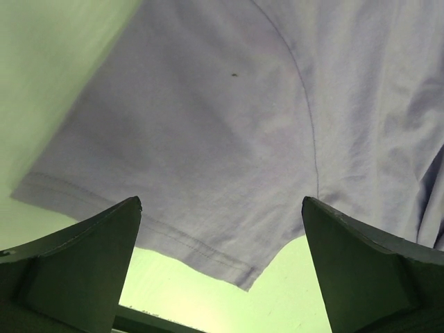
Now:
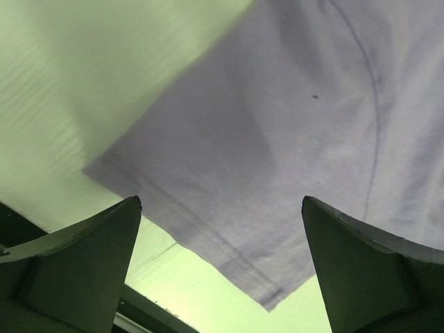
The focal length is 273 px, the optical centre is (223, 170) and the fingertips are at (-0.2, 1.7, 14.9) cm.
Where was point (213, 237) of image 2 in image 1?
[169, 232]
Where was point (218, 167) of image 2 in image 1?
[153, 164]
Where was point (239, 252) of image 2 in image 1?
[200, 241]
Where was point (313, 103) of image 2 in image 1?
[234, 81]
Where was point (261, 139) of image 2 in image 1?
[192, 127]
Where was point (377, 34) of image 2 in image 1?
[278, 1]
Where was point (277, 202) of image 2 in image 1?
[225, 186]
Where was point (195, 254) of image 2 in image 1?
[156, 253]
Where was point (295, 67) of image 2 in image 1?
[203, 50]
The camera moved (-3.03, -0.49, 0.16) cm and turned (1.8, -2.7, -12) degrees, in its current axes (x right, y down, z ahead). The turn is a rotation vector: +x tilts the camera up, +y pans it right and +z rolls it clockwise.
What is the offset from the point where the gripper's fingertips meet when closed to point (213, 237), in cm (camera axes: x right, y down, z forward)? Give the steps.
Match in image 1: (169, 232)
Lens distortion: small
With the camera's turn undone = (169, 232) rotated by (-1.8, 2.7, 12) degrees = (169, 229)
Shift in x = 169 - 213 = -44 px
Pixels from centre = 169 - 223 = -54 px
Depth = (focal length * move right - pixels from centre * move ahead) / shift = (273 * (-3.03) - (-54) * 0.16) / (-44) = (-827.19 - (-8.64)) / (-44) = -818.55 / (-44) = 18.6 cm
Right of the camera = (x - centre x) * depth / focal length = (213 - 223) * 18.6 / 273 = -0.7 cm
Down from the camera = (y - centre y) * depth / focal length = (237 - 170) * 18.6 / 273 = 4.6 cm
From the fingertips = (right, down, depth) - fingertips = (-0.7, 4.6, 18.6) - (-0.2, 1.7, 14.9) = (-0.5, 2.9, 3.7) cm
Between the fingers? no
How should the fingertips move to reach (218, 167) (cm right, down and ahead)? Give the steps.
Match in image 1: (153, 164)
Lens distortion: small
With the camera's turn undone = (153, 164) rotated by (-1.8, 2.7, 12) degrees = (168, 160)
Shift in x = 168 - 218 = -50 px
Pixels from centre = 168 - 223 = -55 px
Depth = (focal length * move right - pixels from centre * move ahead) / shift = (273 * (-3.03) - (-55) * 0.16) / (-50) = (-827.19 - (-8.8)) / (-50) = -818.39 / (-50) = 16.4 cm
Right of the camera = (x - centre x) * depth / focal length = (218 - 223) * 16.4 / 273 = -0.3 cm
Down from the camera = (y - centre y) * depth / focal length = (167 - 170) * 16.4 / 273 = -0.2 cm
From the fingertips = (right, down, depth) - fingertips = (-0.3, -0.2, 16.4) - (-0.2, 1.7, 14.9) = (-0.1, -1.9, 1.5) cm
Between the fingers? no
